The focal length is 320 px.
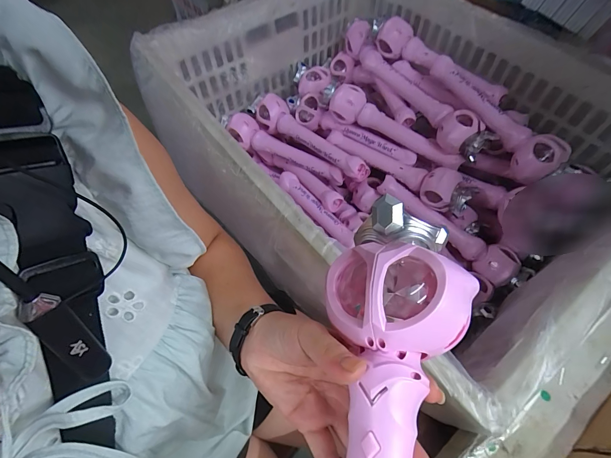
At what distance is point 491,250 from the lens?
2.205 ft

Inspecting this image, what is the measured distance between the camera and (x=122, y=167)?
162 millimetres

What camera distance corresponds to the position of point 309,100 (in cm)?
81.8

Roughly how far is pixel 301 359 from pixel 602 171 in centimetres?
74.5

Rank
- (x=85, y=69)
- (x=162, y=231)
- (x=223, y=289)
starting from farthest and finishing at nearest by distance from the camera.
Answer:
(x=223, y=289) → (x=162, y=231) → (x=85, y=69)

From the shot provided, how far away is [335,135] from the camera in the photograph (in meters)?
0.793

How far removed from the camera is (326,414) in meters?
0.229

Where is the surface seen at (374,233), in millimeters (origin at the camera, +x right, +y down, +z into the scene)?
(51, 4, 236)

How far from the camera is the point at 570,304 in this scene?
35.2 centimetres

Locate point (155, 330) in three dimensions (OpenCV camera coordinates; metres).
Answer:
(-0.110, 0.075, 0.236)

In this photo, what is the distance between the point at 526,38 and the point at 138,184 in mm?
768

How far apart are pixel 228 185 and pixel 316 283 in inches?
7.45

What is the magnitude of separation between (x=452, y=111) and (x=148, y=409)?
71.6 centimetres

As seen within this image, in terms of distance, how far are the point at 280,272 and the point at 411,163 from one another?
0.457 meters

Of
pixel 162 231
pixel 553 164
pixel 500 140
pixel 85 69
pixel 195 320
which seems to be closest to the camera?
pixel 85 69

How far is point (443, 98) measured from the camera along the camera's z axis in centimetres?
69.8

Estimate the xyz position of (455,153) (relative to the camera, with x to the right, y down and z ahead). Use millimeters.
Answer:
(319, -160, 680)

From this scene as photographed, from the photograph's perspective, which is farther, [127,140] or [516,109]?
[516,109]

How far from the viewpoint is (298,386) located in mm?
238

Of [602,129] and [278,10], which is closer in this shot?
[602,129]

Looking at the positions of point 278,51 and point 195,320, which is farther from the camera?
point 278,51

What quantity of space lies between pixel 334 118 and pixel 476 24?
13.33 inches

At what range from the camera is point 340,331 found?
0.219 m
